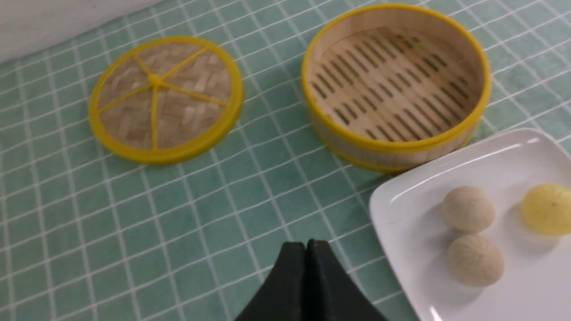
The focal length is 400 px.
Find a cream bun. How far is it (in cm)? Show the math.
Location: (468, 208)
Edges: (444, 218), (492, 201)
Apparent size = √((492 − 444)² + (218 − 201)²) = 51 px
Physical size ≈ 5.1 cm
Depth = focal length × physical size ÷ apparent size = 400 × 5.1 ÷ 51 = 40.0 cm
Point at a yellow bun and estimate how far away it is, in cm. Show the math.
Location: (546, 209)
Edges: (544, 184), (544, 235)
Apparent size = 235 − 184 = 51 px
Physical size ≈ 5.3 cm
Depth = focal length × physical size ÷ apparent size = 400 × 5.3 ÷ 51 = 41.6 cm
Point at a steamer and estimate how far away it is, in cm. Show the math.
Location: (395, 151)
Edges: (308, 109), (488, 61)
Apparent size = √((488 − 308)² + (109 − 61)²) = 186 px
Physical size ≈ 21.3 cm
Depth = focal length × physical size ÷ apparent size = 400 × 21.3 ÷ 186 = 45.8 cm
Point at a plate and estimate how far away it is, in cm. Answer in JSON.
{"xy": [424, 187], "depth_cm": 46.7}
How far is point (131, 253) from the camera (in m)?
0.502
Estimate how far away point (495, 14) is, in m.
0.600
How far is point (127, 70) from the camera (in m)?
0.604
